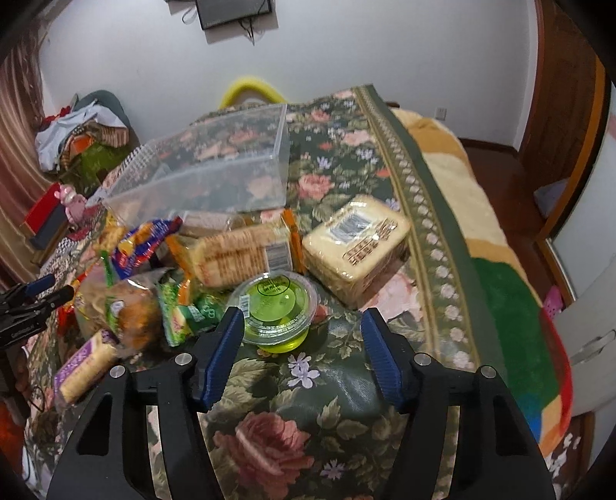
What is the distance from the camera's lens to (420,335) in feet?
0.461

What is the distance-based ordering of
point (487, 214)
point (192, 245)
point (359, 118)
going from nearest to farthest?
point (192, 245)
point (487, 214)
point (359, 118)

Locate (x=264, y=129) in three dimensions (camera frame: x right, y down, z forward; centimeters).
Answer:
(-5.5, -19.2, 32.4)

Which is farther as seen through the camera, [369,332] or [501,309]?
[501,309]

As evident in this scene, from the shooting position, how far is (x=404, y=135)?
31.6 centimetres

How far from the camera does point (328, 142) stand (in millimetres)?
349

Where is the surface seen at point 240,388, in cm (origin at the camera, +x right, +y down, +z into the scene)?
(-3.7, 8.1, 12.6)

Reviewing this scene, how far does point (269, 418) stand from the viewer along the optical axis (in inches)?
4.28

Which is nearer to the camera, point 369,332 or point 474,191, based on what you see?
point 369,332

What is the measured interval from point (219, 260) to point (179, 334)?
59 millimetres

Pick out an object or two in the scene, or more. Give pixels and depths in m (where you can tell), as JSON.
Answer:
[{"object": "cracker pack", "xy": [239, 254], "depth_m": 0.162}, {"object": "empty clear plastic box", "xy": [216, 169]}, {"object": "square cream pack", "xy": [358, 246], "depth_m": 0.159}, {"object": "bread bag", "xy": [127, 308], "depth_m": 0.125}]

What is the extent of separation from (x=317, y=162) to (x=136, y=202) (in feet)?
0.817

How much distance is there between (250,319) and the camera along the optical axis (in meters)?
0.137

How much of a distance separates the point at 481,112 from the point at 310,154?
1793mm

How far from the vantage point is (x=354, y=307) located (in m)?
0.168

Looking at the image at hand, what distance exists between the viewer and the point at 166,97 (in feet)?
3.578

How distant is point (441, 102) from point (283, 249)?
170.9cm

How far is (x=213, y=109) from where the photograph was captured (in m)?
1.214
